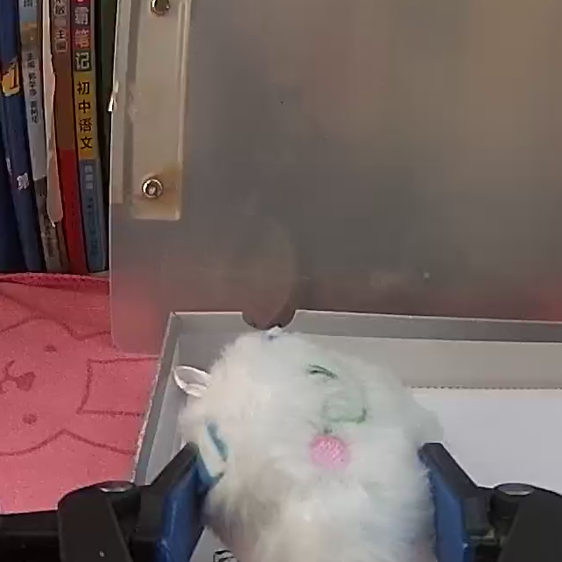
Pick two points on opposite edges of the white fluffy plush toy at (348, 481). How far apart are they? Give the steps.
True size ≈ 4.4 cm
Edges: (209, 491), (426, 476)
Apparent size = √((426 − 209)² + (491 − 476)²) = 218 px
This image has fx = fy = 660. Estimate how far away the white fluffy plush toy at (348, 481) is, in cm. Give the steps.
Depth = focal length × true size / apparent size = 660 × 4.4 / 218 = 13.3 cm
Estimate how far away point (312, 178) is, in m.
0.271
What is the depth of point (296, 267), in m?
0.280
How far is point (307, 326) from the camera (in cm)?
25.6
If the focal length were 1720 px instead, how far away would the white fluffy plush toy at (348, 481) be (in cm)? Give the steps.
Depth = focal length × true size / apparent size = 1720 × 4.4 / 218 = 34.7 cm
